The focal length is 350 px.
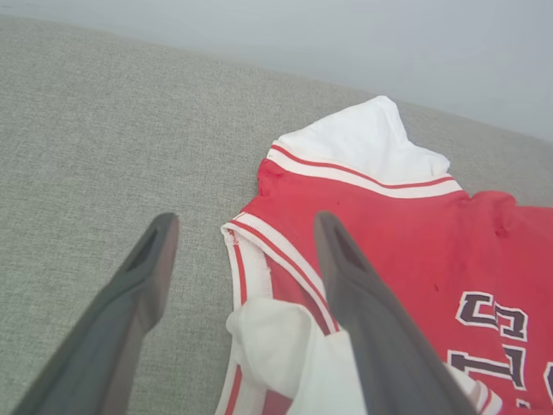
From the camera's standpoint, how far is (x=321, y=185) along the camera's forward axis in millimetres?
263

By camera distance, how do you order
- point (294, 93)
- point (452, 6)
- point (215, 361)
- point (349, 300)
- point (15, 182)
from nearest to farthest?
point (349, 300), point (215, 361), point (15, 182), point (294, 93), point (452, 6)

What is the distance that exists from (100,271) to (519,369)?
270 millimetres

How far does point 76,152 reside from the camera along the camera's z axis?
0.236m

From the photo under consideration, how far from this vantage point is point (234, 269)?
0.216 m

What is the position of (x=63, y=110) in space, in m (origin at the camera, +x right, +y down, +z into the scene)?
(-0.165, -0.076, 0.258)

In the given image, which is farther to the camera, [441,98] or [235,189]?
[441,98]

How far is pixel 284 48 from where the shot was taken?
0.541 metres

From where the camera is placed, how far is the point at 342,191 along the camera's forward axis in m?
0.264

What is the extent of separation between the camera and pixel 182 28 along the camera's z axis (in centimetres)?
51.2

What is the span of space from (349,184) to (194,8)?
0.393 meters

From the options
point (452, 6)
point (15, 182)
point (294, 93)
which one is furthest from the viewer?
point (452, 6)

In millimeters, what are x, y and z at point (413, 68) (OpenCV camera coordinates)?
(224, -229, 573)

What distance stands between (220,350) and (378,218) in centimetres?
15.1

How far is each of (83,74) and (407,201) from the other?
0.975ft

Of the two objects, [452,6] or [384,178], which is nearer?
[384,178]

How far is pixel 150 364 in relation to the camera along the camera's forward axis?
17.5 centimetres

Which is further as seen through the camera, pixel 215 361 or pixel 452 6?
pixel 452 6

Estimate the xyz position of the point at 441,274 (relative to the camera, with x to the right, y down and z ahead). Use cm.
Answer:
(11.5, 4.7, 25.0)

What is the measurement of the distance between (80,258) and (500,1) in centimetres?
61.3

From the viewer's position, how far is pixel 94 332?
0.215 ft

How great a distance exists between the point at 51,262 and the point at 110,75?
0.622ft

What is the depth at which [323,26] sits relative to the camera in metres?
0.514
